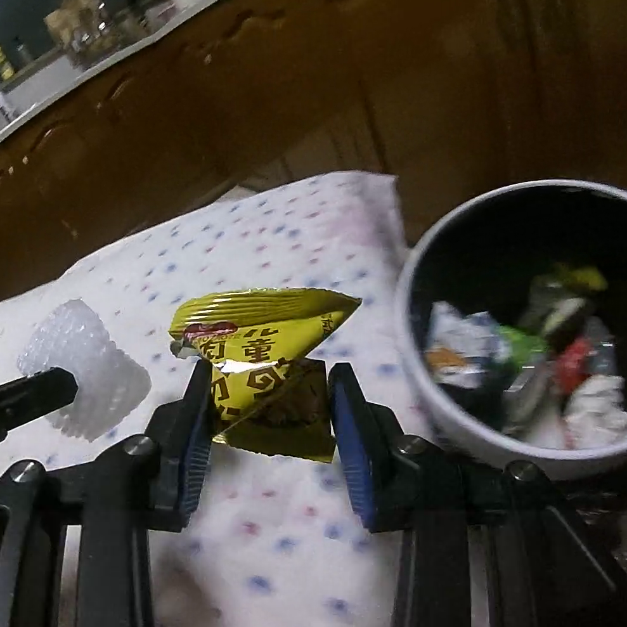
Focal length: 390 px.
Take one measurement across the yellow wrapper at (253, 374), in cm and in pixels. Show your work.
Physical size ≈ 5.1 cm
Edge pixels: (241, 447), (269, 289)
Apparent size = √((269 - 241)² + (447 - 289)²) = 160 px
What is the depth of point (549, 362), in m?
0.187
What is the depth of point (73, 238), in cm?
138.9
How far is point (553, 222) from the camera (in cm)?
23.3
